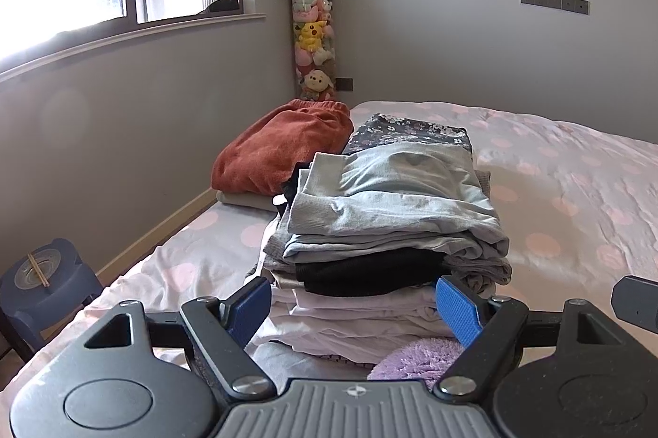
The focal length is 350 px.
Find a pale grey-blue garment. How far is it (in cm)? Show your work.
Location: (394, 195)
Edge pixels: (296, 194), (497, 219)
Size in pixels = sqrt((497 - 296)^2 + (219 - 194)^2) = 203 px
Physical size ≈ 20.0 cm
Depth = focal length * physical size / size in pixels = 350 * 20.0 / 203 = 34.5 cm
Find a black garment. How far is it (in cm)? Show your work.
Location: (391, 270)
Edge pixels: (304, 284), (442, 263)
Size in pixels = sqrt((442 - 304)^2 + (284 - 263)^2) = 140 px
Physical size ≈ 13.0 cm
Depth = focal length * physical size / size in pixels = 350 * 13.0 / 140 = 32.5 cm
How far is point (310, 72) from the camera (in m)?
2.140
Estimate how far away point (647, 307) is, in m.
0.096
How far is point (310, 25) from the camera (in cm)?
195.7
